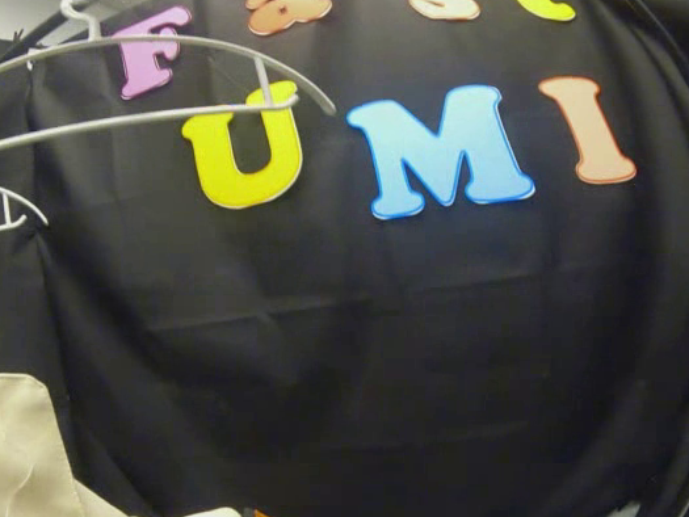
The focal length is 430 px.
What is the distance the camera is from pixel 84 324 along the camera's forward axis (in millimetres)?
897

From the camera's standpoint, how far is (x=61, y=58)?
3.365ft

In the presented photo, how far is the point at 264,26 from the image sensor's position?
3.092ft

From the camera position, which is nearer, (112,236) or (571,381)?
(571,381)

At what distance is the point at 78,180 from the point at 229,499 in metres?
1.048

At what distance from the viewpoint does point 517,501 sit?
828 millimetres

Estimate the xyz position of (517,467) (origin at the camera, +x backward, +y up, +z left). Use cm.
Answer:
(-80.8, -50.5, -43.6)

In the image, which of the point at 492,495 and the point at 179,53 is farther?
the point at 179,53

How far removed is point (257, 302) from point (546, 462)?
797mm

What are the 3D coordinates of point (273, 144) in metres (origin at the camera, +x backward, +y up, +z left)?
(-0.900, 0.289, 0.143)

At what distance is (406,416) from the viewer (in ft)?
2.677

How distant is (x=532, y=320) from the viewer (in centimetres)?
79.3

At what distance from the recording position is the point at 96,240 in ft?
3.056

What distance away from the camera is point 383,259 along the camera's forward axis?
838mm

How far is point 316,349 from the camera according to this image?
0.839 metres

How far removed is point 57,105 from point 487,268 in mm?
1293

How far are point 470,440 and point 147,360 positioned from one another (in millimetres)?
768

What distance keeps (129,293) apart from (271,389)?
0.427m

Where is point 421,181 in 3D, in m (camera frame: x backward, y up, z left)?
(-0.843, 0.179, -0.162)

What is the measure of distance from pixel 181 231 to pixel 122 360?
15.13 inches

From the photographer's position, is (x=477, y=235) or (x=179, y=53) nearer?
(x=477, y=235)
